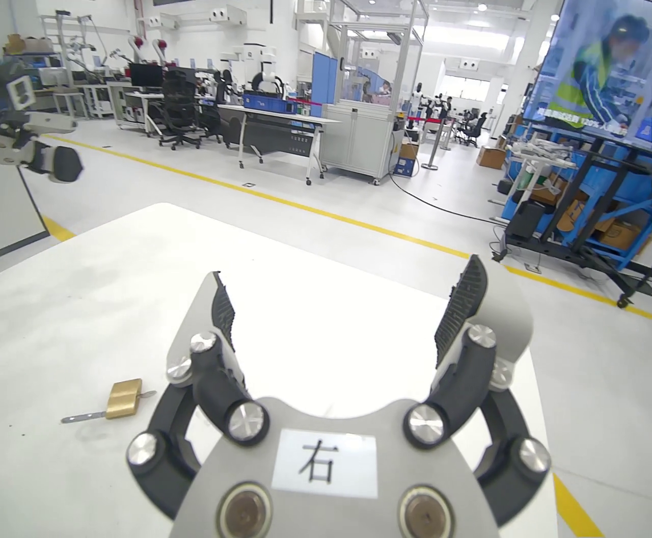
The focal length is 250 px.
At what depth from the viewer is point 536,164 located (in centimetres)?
253.9

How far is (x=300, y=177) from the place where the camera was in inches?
125.10

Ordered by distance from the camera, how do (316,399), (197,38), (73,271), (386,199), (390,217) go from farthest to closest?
1. (197,38)
2. (386,199)
3. (390,217)
4. (73,271)
5. (316,399)

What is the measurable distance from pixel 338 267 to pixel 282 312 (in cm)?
17.7

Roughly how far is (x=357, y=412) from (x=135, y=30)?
8641mm

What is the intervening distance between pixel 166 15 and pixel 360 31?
562.3cm

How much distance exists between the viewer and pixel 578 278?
1890 mm

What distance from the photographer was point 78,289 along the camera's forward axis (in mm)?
427

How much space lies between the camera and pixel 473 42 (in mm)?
5052

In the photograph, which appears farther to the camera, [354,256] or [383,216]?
[383,216]

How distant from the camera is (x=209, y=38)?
5.416 m

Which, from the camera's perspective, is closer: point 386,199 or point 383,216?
point 383,216

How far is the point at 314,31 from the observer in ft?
20.467

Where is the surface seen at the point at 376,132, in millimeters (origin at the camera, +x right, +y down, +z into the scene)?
(598, -1572, 3024)

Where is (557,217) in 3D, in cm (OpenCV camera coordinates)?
(182.6, -32.1, 185.6)

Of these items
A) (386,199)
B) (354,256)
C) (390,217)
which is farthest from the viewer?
(386,199)

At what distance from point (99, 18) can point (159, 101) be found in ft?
10.892

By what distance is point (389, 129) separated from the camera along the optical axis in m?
2.956

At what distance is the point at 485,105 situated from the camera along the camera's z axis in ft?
18.522

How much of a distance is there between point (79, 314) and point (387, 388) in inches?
21.04

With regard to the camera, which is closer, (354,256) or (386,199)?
(354,256)

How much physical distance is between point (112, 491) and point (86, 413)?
11.1 cm

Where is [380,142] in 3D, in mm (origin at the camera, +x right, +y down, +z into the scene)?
(653, -1470, 3072)
